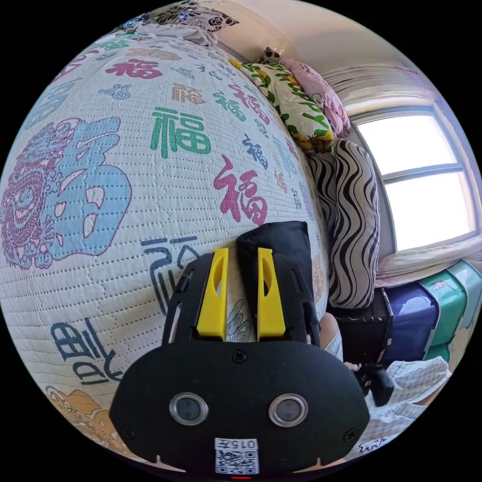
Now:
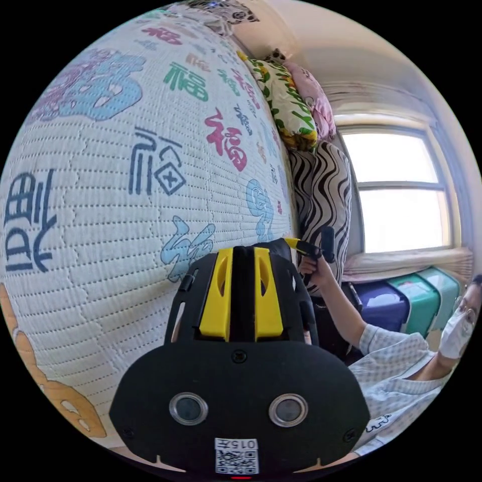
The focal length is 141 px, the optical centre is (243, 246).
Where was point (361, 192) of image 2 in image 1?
[387, 186]
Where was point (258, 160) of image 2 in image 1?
[278, 196]
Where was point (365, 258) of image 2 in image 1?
[397, 259]
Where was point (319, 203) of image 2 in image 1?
[346, 212]
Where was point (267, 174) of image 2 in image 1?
[290, 205]
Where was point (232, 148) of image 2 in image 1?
[249, 203]
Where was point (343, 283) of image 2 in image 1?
[376, 290]
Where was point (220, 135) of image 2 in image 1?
[234, 193]
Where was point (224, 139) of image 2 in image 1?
[239, 195]
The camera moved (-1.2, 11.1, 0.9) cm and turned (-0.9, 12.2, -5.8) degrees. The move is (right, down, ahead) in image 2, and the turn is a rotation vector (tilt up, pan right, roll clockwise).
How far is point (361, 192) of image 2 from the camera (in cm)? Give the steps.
In image 1: (387, 186)
Lens distortion: too large to triangulate
Depth by eye ≈ 122.2 cm
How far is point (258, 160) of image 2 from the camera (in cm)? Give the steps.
In image 1: (278, 196)
Lens distortion: too large to triangulate
Depth by eye ≈ 36.0 cm
